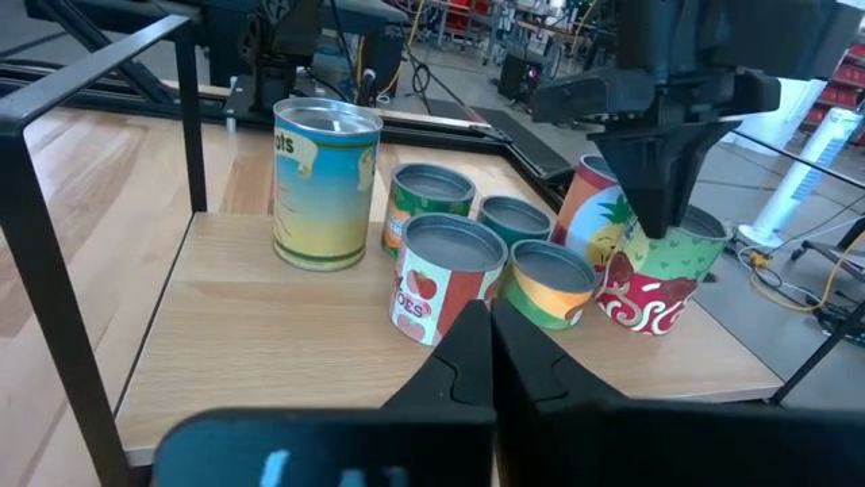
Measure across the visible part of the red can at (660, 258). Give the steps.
Physical size ≈ 9.8 cm
Edges: (618, 322), (695, 207)
Size in pixels = √((695 − 618)² + (322 − 207)²) = 138 px
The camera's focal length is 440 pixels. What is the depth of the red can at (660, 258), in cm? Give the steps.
Depth = focal length × physical size / size in pixels = 440 × 9.8 / 138 = 31.2 cm
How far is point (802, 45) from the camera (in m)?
0.203
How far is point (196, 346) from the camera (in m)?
0.231
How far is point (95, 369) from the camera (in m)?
0.150
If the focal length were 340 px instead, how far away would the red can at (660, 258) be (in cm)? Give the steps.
Depth = focal length × physical size / size in pixels = 340 × 9.8 / 138 = 24.1 cm
